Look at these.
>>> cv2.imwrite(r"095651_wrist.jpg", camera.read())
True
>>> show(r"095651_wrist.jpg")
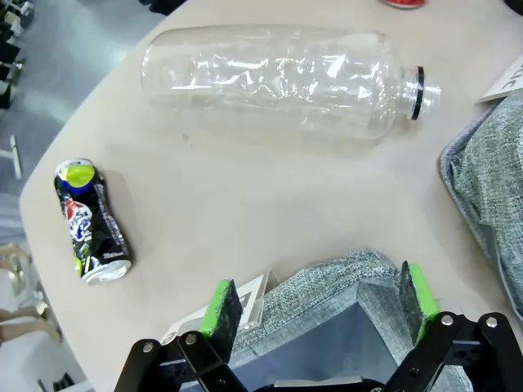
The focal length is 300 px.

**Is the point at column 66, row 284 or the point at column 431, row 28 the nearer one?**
the point at column 431, row 28

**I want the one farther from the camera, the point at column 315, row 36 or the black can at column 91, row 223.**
the black can at column 91, row 223

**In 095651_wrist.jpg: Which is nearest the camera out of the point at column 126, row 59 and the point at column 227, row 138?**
the point at column 227, row 138

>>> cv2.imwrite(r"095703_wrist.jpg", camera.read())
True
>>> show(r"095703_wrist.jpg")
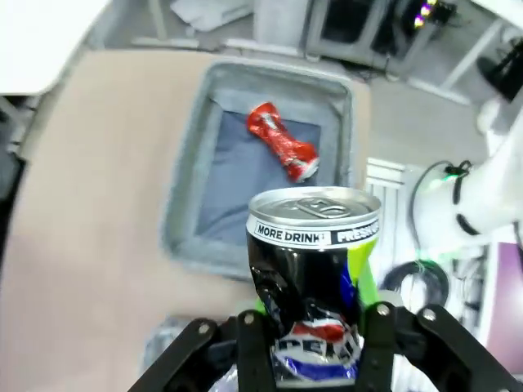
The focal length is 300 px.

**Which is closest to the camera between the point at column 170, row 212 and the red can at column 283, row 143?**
the point at column 170, row 212

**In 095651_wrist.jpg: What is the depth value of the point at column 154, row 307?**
about 277 millimetres

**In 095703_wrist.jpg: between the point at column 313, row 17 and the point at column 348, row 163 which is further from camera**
the point at column 313, row 17

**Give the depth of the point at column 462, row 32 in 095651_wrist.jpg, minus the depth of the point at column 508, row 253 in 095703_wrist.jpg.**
-292 millimetres

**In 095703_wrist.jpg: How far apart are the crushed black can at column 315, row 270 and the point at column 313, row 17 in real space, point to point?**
about 1538 millimetres

